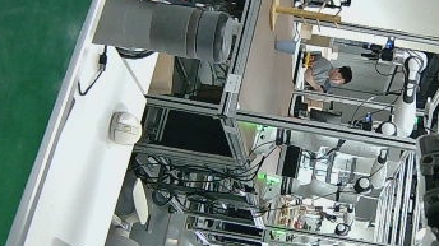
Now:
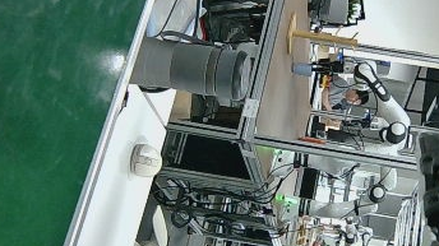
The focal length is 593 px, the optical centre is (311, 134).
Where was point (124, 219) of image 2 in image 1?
[102, 189]
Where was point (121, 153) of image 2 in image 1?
[100, 119]
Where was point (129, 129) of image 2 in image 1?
[108, 95]
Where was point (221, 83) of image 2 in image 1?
[202, 45]
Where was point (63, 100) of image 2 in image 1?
[30, 7]
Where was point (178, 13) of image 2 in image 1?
out of view
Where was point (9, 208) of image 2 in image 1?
out of view
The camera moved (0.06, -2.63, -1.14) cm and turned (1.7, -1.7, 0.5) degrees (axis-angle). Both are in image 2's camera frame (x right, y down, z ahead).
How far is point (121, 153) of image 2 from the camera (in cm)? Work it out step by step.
Match in image 1: (100, 119)
Lens distortion: small
Without the rotation = (100, 119) rotated by (-1.7, 1.7, -0.5) degrees = (120, 138)
Parallax in y = 138 - 153 = -15 px
Pixels from centre = 138 - 134 = 4 px
Depth = (focal length * move down - pixels from centre * move ahead) / parallax = (593 * (-2.63) - 4 * (-1.14)) / (-15) = (-1559.59 - (-4.56)) / (-15) = -1555.03 / (-15) = 103.7 cm
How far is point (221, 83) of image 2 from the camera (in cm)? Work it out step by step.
Match in image 1: (202, 45)
Lens distortion: small
Without the rotation = (202, 45) rotated by (-1.7, 1.7, -0.5) degrees = (220, 64)
Parallax in y = 64 - 83 = -19 px
Pixels from centre = 64 - 134 = -70 px
Depth = (focal length * move down - pixels from centre * move ahead) / parallax = (593 * (-2.63) - (-70) * (-1.14)) / (-19) = (-1559.59 - 79.8) / (-19) = -1639.39 / (-19) = 86.3 cm
